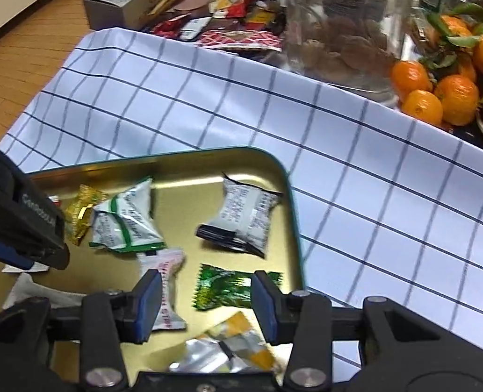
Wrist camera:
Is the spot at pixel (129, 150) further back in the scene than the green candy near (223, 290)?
yes

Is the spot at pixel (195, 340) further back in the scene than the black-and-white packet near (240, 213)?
no

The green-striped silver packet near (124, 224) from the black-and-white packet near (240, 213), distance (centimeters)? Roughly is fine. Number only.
9

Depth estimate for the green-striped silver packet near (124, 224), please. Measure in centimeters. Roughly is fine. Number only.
26

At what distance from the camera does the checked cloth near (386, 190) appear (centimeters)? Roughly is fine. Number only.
27

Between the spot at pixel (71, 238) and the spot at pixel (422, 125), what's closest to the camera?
spot at pixel (422, 125)

